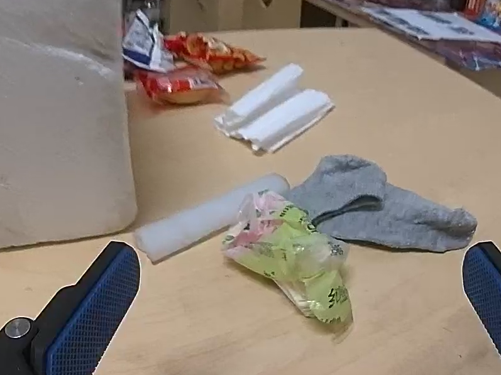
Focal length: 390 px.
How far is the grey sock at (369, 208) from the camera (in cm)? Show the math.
Physical size ≈ 11.3 cm
Edge pixels: (307, 176), (452, 251)
Size in pixels = √((452 - 307)² + (251 - 176)²) = 163 px
Depth = focal length · physical size / size in pixels = 390 · 11.3 / 163 = 27.0 cm
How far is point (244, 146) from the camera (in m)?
0.31
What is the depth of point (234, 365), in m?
0.16
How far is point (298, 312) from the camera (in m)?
0.19
